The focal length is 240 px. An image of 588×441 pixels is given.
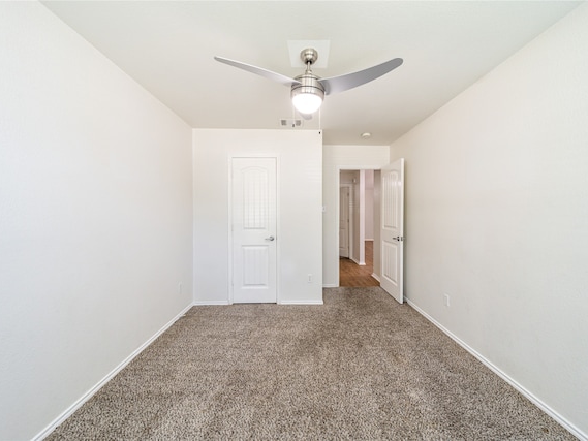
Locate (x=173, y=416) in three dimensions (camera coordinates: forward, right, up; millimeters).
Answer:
(1529, -733, -1204)

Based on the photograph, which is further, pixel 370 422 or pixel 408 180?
pixel 408 180

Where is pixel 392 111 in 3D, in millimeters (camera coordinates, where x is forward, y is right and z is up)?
(2566, 1080, 1195)

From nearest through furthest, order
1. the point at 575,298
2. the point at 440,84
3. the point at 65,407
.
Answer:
the point at 575,298 < the point at 65,407 < the point at 440,84

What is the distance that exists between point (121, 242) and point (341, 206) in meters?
5.62

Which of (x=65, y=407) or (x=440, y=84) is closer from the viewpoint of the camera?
(x=65, y=407)

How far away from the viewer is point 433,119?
8.59ft

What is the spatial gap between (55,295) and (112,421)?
825mm

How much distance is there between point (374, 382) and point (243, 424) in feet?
3.06

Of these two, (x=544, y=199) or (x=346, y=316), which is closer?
(x=544, y=199)

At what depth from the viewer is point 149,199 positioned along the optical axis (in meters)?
2.37

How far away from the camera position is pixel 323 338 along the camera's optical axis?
2.39 m

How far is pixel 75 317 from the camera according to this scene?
1624 mm

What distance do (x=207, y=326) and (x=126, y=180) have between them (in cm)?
168

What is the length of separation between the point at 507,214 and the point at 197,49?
249 cm

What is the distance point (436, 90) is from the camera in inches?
82.9

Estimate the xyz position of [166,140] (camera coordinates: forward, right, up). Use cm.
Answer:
(267, -134, 85)

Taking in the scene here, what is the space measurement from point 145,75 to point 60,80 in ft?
2.16

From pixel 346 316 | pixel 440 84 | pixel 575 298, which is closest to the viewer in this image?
pixel 575 298

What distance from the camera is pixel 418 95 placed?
221 centimetres

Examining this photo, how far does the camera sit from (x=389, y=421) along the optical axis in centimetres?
140

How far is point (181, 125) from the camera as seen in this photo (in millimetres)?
2979

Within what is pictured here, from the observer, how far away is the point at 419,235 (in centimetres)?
302
